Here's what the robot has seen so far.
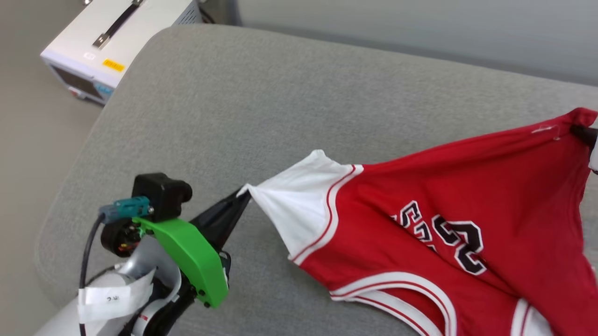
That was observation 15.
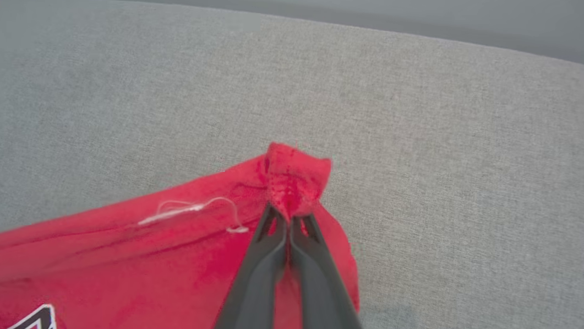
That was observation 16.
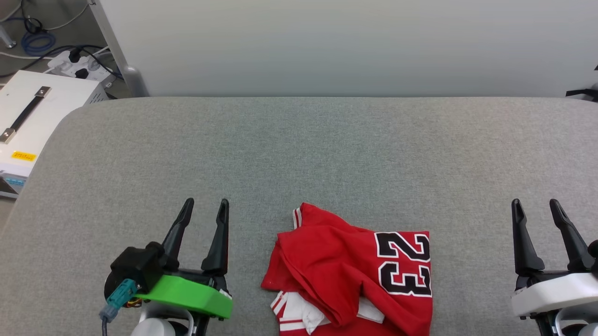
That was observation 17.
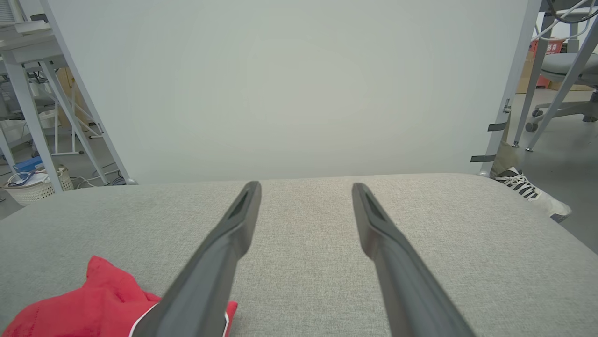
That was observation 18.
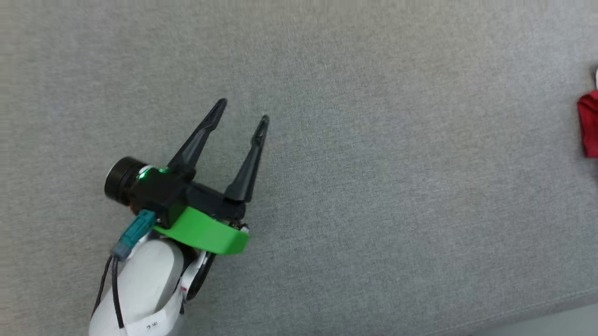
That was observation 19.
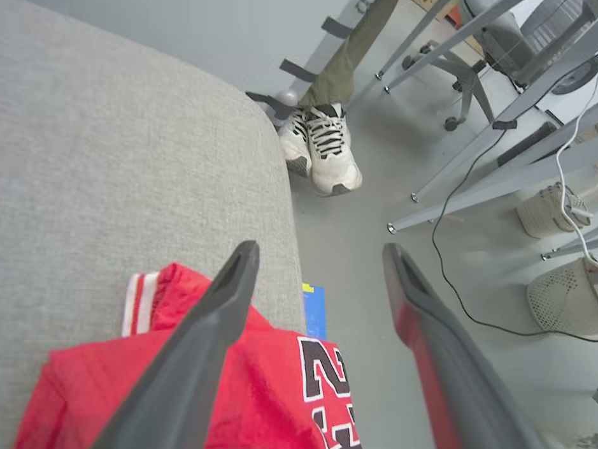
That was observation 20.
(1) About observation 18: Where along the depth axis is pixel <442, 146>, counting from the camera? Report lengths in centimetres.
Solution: 64.4
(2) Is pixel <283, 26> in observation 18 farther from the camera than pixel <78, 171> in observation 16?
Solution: Yes
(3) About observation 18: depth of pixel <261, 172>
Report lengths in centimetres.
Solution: 75.2
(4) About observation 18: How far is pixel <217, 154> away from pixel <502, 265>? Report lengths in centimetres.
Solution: 71.0
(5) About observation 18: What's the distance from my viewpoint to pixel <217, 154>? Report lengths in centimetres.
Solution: 74.0
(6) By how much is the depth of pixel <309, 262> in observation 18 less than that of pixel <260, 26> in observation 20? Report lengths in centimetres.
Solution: 19.2
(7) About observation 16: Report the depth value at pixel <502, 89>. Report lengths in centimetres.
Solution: 25.3
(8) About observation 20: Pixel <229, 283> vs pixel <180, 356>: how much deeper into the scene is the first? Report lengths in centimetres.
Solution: 2.2
